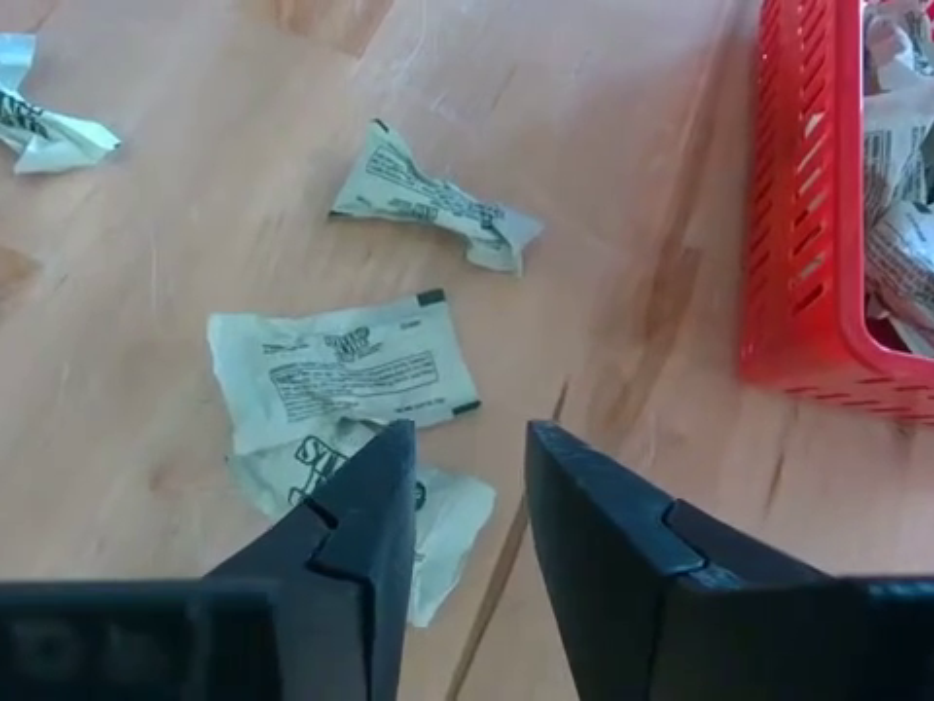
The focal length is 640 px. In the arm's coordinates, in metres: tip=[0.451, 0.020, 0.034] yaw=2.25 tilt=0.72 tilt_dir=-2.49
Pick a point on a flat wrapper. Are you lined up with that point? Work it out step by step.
Flat wrapper: at (341, 370)
Where the gripper would land if lowered straight down: (466, 485)
Gap right in the picture ≈ -0.029 m
Gap up in the picture ≈ 0.026 m
Picture right, in the arm's axes = (cos(yaw), sin(yaw)) = (cos(2.25), sin(2.25)) = (-0.628, 0.778)
Picture up, in the arm's axes = (-sin(yaw), cos(yaw)) = (-0.778, -0.628)
Move = gap right × picture right + gap up × picture up = -0.029 × (-0.628, 0.778) + 0.026 × (-0.778, -0.628) = (-0.002, -0.039) m
Target = tip + move = (0.451, 0.020) + (-0.002, -0.039) = (0.449, -0.019) m
Length of the move = √((-0.002)² + (-0.039)²) = 0.039 m
Lined up (within 0.02 m)? 0.039 ≥ 0.02, so no
